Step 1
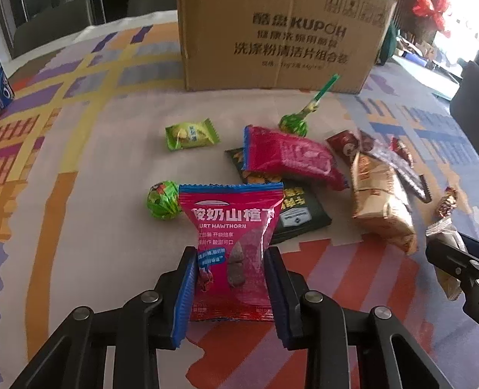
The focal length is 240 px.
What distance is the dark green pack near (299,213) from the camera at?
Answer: ~5.8 in.
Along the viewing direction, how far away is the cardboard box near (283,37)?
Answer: ~7.5 in.
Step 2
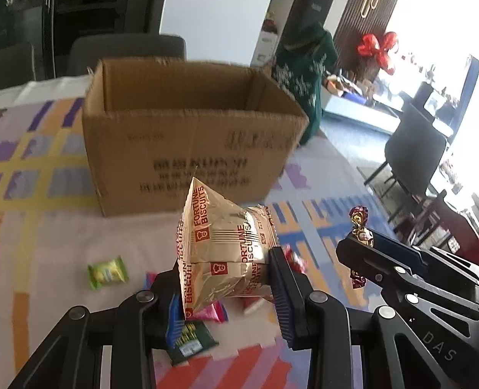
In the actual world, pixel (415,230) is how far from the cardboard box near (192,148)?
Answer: ~22.9 in.
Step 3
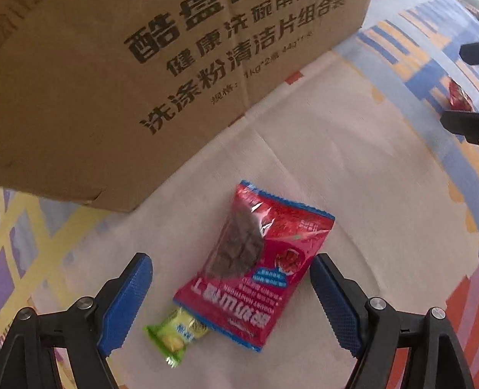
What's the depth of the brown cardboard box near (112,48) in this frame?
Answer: ~1.9 in.
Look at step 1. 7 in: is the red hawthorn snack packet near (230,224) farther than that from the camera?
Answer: No.
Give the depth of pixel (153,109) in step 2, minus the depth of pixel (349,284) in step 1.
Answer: 7.0 in.
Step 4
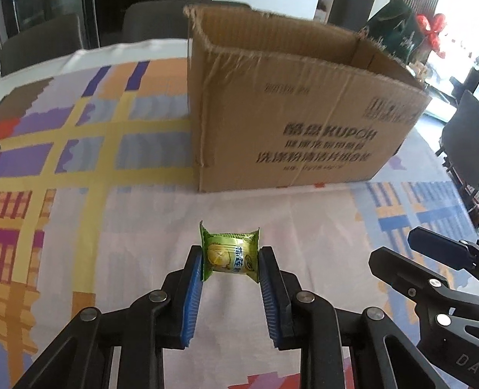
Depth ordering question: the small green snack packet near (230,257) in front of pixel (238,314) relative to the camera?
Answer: Yes.
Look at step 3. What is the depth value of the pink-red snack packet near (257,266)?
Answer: ~4.3 in.
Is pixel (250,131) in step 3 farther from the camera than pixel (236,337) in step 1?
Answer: Yes.
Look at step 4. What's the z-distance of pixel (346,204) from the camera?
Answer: ~10.1 in.
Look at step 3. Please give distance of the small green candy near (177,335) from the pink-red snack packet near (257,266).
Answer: ~2.4 in.
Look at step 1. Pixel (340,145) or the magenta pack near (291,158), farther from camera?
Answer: Pixel (340,145).
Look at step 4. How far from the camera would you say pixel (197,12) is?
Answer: ~7.5 in.
